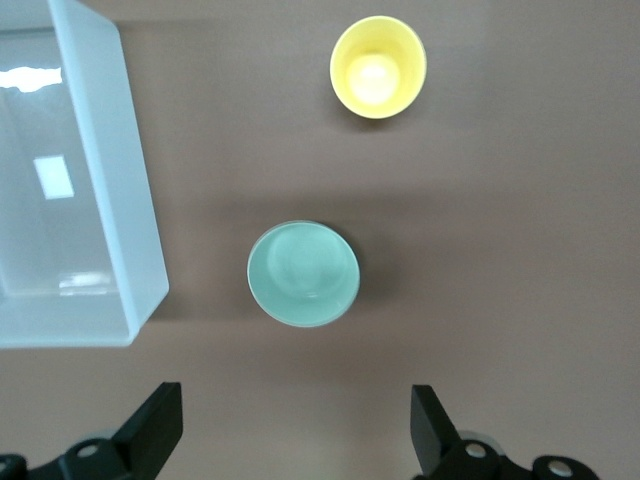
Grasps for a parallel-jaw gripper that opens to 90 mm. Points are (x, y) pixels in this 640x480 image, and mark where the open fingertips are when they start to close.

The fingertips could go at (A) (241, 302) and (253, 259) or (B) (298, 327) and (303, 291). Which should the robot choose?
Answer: B

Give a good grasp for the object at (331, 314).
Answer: [[299, 329], [302, 289]]

